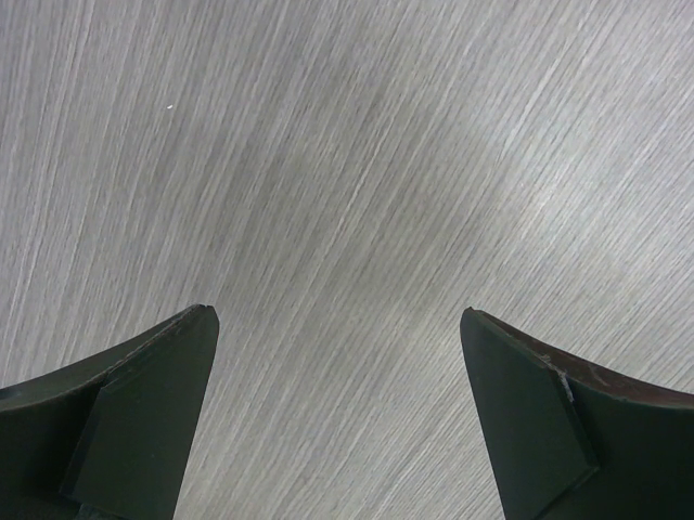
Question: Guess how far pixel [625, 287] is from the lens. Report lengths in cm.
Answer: About 20.3 cm.

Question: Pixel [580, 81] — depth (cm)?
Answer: About 18.1 cm.

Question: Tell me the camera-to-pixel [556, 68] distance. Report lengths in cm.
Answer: About 18.1 cm.

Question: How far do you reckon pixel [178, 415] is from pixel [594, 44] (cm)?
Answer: About 20.9 cm.

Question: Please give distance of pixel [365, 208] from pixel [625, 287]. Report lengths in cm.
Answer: About 13.1 cm.

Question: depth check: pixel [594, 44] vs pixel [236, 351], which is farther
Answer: Pixel [236, 351].

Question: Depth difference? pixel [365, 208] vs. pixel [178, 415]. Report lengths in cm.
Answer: About 10.0 cm.

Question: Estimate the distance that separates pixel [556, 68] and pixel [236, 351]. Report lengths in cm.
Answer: About 21.9 cm.

